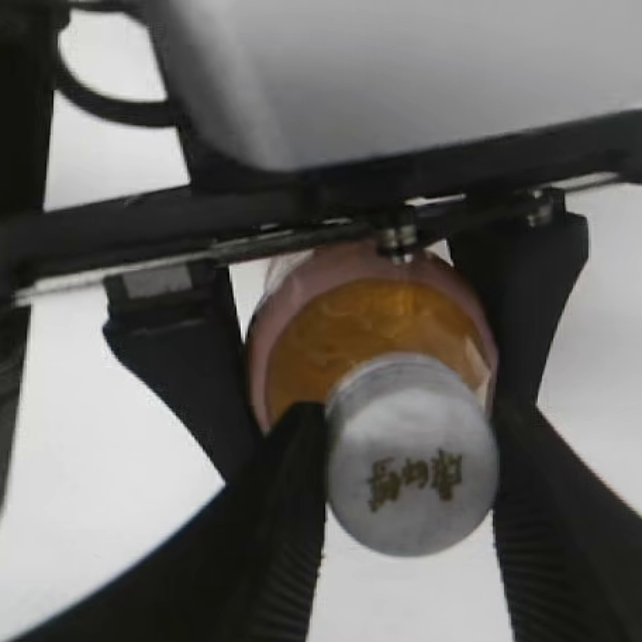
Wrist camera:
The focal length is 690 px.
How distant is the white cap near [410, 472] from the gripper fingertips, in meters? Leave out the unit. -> 0.014
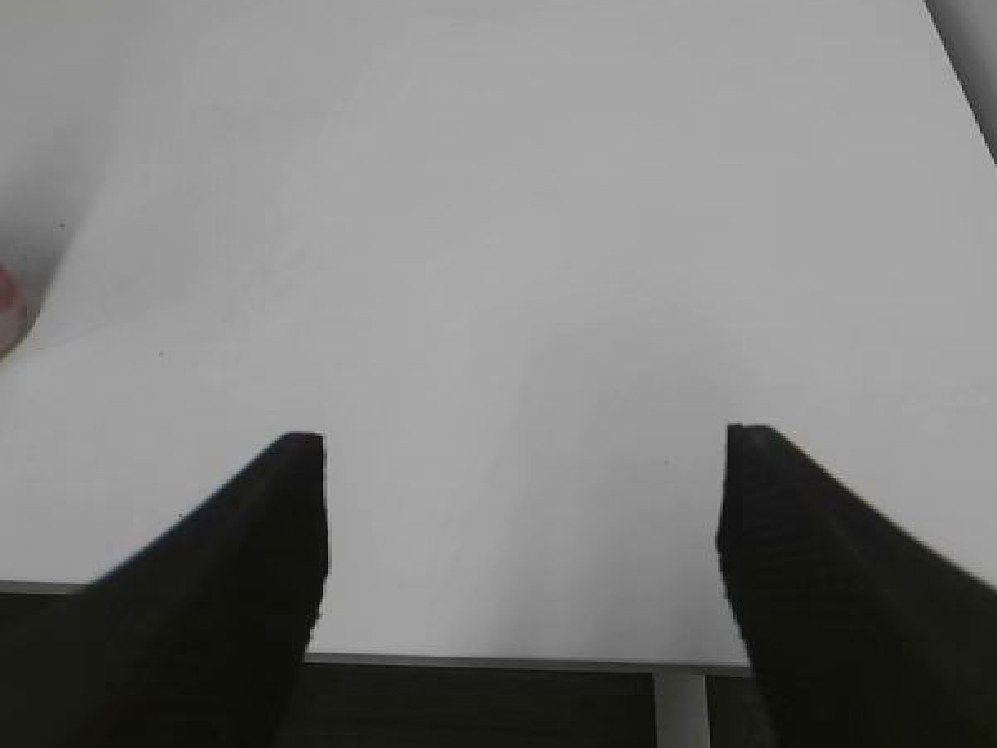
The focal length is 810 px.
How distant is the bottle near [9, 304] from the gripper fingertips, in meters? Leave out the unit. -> 0.397
